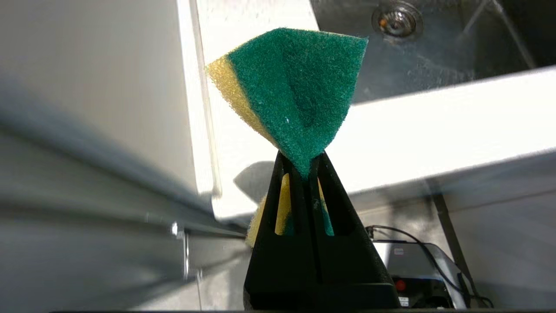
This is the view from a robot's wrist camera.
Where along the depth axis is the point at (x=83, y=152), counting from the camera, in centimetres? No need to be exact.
Around 15 cm.
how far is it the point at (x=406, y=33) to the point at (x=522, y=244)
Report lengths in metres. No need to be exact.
I'd say 0.65 m.
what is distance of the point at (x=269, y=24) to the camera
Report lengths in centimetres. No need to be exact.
Estimated at 37 cm.
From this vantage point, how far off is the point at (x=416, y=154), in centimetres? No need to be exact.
It's 32 cm away.
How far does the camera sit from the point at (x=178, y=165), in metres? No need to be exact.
Close to 0.24 m.
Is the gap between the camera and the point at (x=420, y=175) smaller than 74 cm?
Yes
